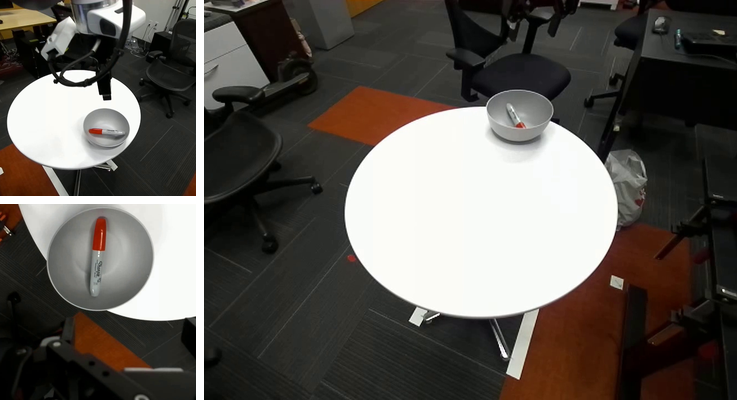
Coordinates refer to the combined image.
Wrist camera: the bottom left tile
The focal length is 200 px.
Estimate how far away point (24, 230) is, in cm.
102.5
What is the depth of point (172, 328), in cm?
145.7
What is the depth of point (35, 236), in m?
0.35
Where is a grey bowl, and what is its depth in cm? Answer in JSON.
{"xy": [134, 266], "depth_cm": 36.2}
